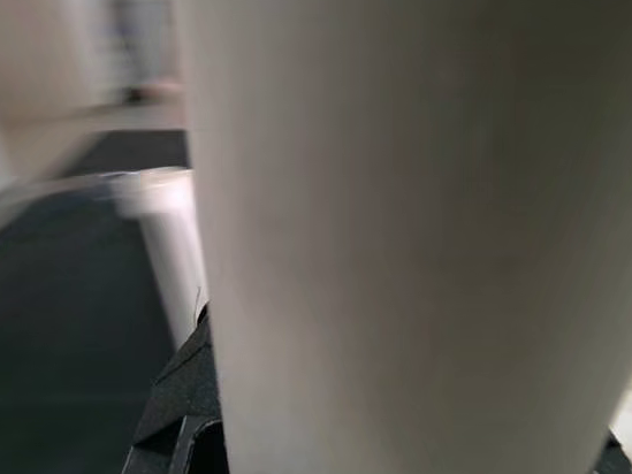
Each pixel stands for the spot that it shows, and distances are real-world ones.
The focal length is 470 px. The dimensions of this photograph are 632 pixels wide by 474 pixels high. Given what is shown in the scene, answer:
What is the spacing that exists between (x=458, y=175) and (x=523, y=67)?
11 mm

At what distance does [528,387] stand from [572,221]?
0.02 m

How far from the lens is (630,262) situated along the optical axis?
0.160 feet

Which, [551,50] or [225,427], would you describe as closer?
[551,50]

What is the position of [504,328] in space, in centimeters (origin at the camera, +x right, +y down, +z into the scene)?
(2.0, 1.0, 5.0)

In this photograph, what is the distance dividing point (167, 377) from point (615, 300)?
59mm

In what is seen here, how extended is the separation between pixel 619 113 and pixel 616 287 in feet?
0.06

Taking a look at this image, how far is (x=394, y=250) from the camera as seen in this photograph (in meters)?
0.05

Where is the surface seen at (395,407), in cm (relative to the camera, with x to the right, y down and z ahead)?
(0.9, 2.0, 5.6)

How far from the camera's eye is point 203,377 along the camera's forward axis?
0.222ft

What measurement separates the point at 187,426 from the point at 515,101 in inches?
2.13

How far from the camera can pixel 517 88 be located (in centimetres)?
4.1

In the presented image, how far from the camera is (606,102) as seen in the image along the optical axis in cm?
4.1

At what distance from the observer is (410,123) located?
4.3cm

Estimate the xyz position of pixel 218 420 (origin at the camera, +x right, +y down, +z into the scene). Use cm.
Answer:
(-1.3, 2.4, 6.2)

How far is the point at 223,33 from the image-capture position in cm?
4.5

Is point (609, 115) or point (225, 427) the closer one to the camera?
point (609, 115)

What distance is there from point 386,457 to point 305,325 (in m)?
0.02

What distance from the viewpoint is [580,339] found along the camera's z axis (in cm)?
5.2

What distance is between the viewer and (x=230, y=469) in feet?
0.21
